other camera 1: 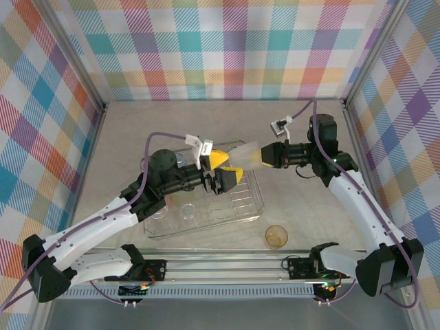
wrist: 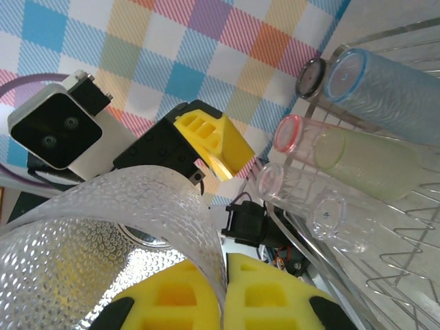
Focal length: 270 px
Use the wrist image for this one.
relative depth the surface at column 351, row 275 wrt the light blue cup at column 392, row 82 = 12 cm
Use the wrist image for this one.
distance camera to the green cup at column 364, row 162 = 32 cm
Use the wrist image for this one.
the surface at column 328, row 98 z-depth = 33 cm
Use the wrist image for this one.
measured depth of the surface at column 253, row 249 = 69 cm
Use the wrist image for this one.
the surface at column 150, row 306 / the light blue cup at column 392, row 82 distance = 34 cm
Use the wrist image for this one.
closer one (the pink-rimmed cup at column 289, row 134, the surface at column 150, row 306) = the surface at column 150, row 306
